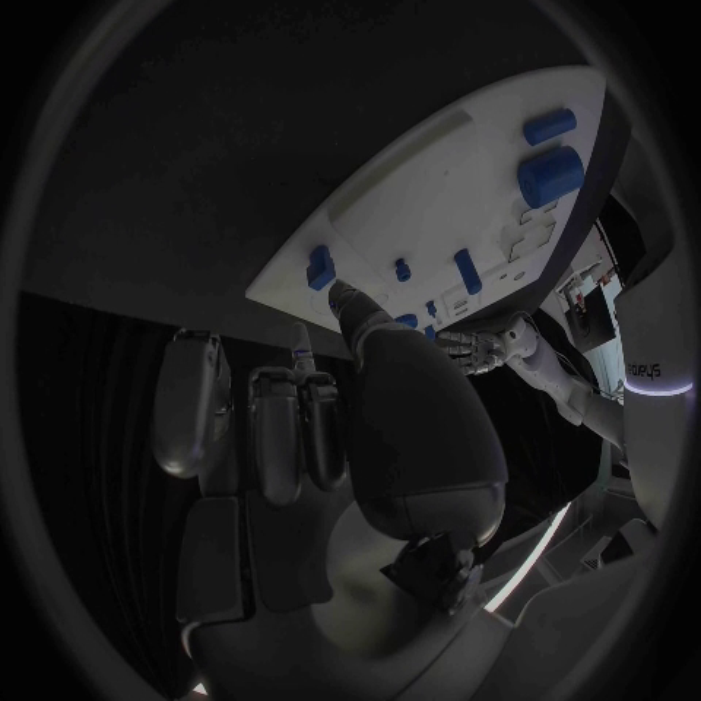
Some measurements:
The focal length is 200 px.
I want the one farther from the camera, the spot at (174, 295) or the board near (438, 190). My answer is the spot at (174, 295).
